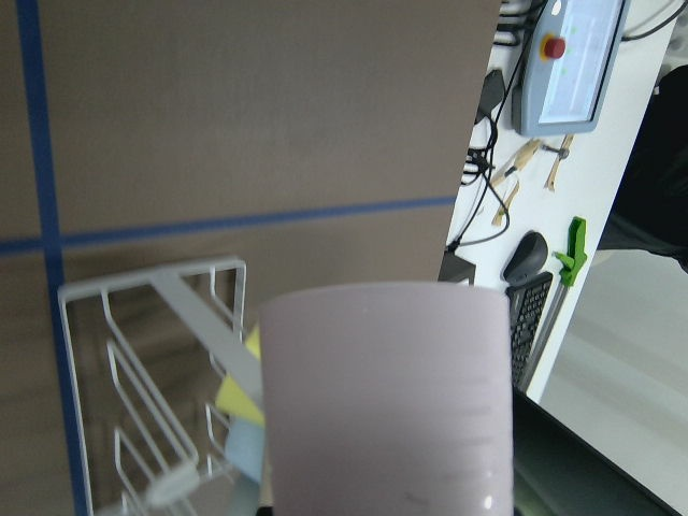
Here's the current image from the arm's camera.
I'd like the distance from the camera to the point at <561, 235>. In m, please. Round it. 0.99 meters
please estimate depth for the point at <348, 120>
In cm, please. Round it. 42 centimeters
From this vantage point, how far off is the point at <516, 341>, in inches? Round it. 40 inches
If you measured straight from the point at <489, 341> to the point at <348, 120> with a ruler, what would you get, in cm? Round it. 34 centimeters
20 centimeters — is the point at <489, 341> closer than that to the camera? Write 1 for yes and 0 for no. 1
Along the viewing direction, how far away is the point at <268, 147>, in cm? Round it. 38 centimeters
